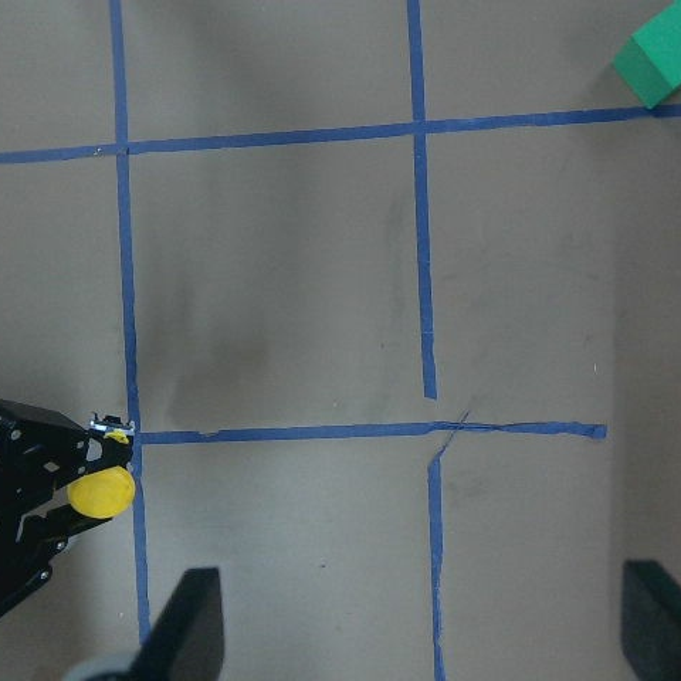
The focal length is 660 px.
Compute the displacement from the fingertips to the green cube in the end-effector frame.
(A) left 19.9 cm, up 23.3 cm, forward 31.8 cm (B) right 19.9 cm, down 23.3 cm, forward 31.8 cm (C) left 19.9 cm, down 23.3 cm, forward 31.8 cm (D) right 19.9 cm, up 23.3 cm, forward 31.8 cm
D
